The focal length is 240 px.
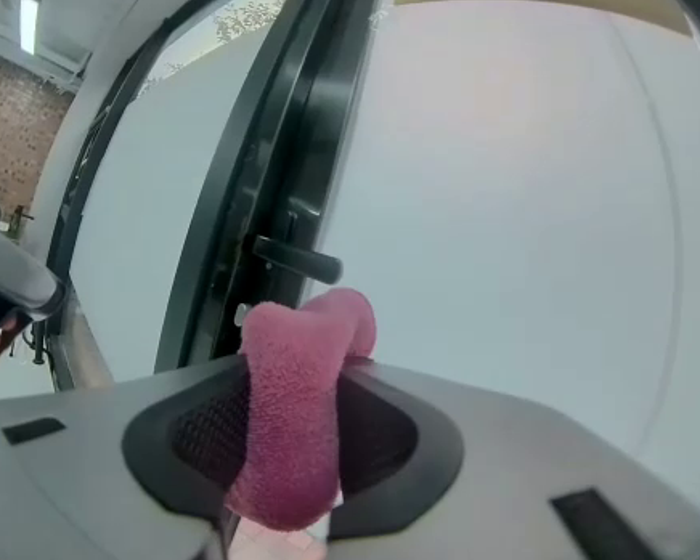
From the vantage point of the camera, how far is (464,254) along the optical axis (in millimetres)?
204

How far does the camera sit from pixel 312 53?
0.251m

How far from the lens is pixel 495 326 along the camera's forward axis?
0.640ft

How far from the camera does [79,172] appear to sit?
847mm

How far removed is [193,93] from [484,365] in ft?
2.866

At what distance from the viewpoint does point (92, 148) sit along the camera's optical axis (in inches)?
30.40

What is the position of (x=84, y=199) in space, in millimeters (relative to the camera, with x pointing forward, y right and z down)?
(839, -1533, -408)

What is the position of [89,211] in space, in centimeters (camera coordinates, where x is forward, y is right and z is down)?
(78.4, -135.3, -30.8)

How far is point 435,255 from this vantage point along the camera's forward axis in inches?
8.33

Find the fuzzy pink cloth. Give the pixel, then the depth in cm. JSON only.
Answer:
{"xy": [291, 424], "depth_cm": 9.5}

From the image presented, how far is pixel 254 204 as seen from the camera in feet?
0.815

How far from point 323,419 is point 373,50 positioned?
0.394 metres

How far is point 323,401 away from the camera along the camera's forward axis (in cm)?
9.9

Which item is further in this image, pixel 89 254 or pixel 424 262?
pixel 89 254

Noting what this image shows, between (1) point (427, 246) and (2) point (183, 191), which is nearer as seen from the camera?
(1) point (427, 246)

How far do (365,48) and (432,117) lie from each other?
0.176 meters

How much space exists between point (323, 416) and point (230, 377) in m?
0.043

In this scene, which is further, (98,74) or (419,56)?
(98,74)
